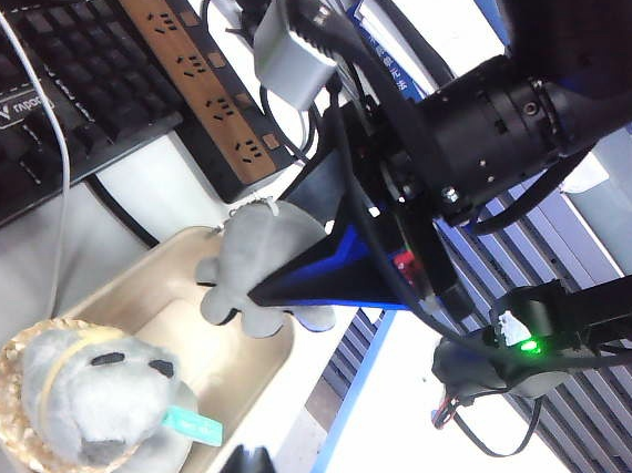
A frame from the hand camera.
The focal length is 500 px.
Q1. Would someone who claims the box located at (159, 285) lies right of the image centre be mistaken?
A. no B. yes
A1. B.

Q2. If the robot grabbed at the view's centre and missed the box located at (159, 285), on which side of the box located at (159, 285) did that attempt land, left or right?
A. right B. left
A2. A.

